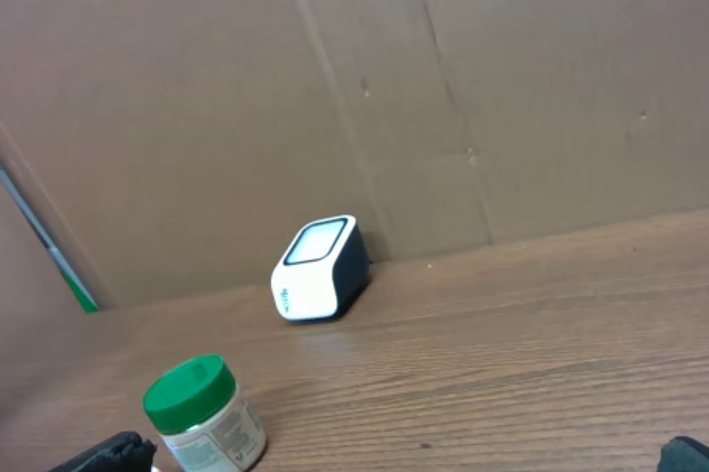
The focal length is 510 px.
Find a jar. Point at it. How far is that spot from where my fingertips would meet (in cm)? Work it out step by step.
Where the fingertips would meet: pixel (416, 460), depth ≈ 9.5 cm
Jar: pixel (206, 419), depth ≈ 37.1 cm
Ahead = object depth − fingertip depth = 37.1 − 9.5 = 27.6 cm
Right of the fingertips ≈ -15.5 cm
Down from the fingertips ≈ 7.2 cm
Distance = √(ahead² + right² + down²) = √(27.6² + (-15.5)² + 7.2²) = 32.5 cm
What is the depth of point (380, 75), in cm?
59.5
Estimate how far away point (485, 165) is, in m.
0.606
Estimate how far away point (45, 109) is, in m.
0.806
